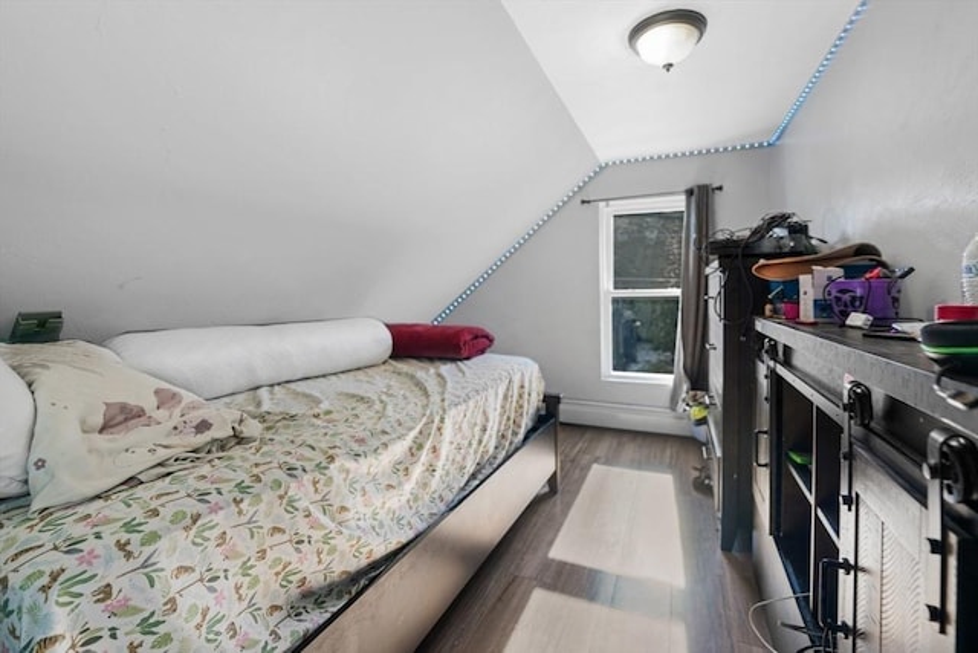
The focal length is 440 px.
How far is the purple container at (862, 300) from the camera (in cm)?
107.7
